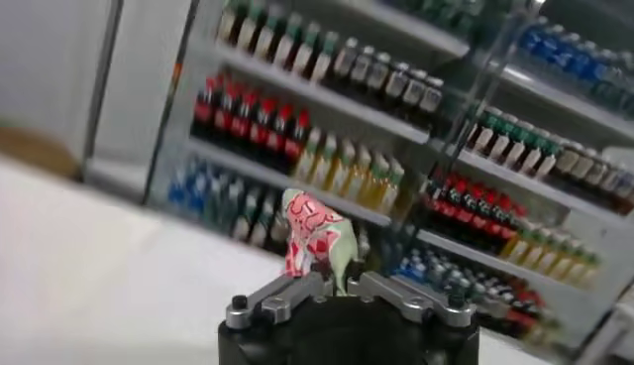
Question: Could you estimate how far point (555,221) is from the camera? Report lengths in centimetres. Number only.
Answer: 171.2

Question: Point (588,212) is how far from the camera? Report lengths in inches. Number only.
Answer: 52.9

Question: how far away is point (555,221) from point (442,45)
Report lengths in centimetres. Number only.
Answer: 118.6

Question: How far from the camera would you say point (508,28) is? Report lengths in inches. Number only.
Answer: 41.0

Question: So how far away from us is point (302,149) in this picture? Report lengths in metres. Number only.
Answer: 1.260

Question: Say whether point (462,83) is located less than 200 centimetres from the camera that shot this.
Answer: yes

